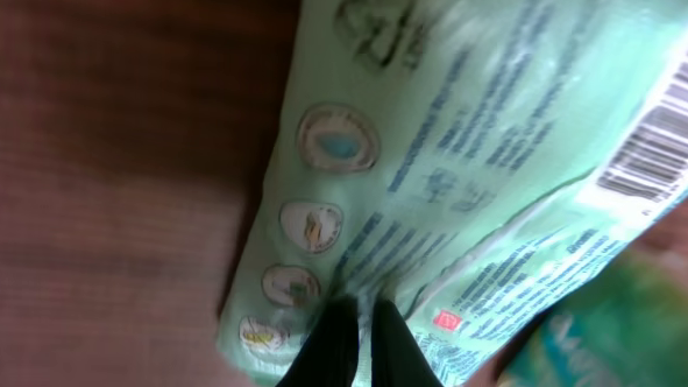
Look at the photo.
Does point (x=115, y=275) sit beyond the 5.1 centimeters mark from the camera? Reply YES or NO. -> YES
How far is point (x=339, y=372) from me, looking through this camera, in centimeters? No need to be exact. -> 7
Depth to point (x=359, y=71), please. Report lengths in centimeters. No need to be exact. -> 7
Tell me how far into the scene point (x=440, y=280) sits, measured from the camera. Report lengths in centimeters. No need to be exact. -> 9
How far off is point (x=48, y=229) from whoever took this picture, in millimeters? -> 95
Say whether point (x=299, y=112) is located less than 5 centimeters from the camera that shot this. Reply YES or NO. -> NO
